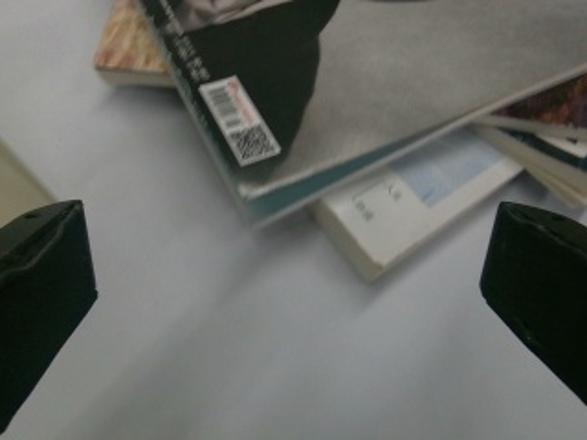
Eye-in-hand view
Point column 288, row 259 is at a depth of 16 cm.
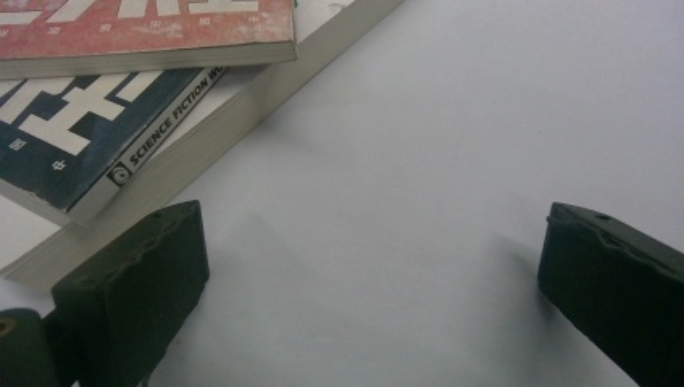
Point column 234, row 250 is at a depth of 10 cm.
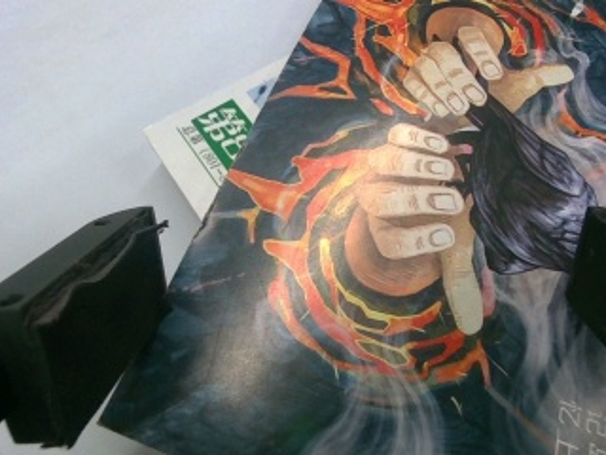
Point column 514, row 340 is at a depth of 9 cm.
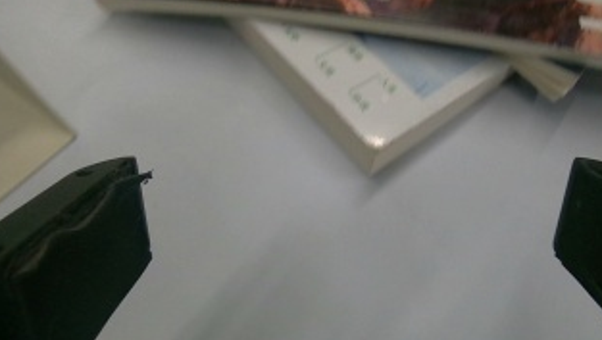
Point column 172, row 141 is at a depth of 17 cm.
